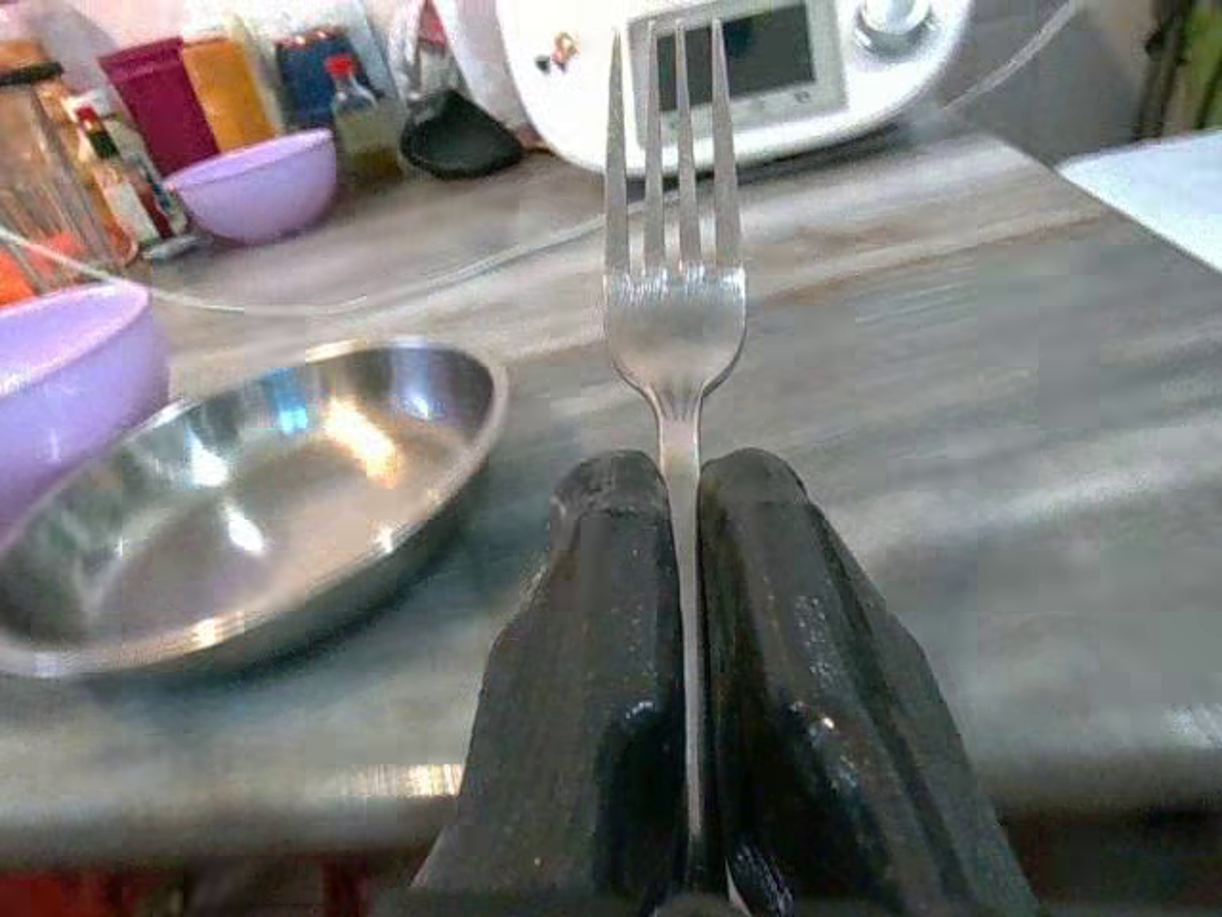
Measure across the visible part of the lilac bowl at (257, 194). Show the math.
Real size: about 11.4 cm
Edges: (191, 214), (336, 171)
Apparent size = sqrt((336 - 191)^2 + (214 - 171)^2) = 151 px
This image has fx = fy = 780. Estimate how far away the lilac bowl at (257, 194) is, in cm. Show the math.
Depth = focal length * real size / apparent size = 780 * 11.4 / 151 = 58.9 cm
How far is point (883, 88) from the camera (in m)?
0.423
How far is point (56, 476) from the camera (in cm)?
25.4
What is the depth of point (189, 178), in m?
0.596
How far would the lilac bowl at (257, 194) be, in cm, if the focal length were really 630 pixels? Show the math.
Depth = focal length * real size / apparent size = 630 * 11.4 / 151 = 47.6 cm
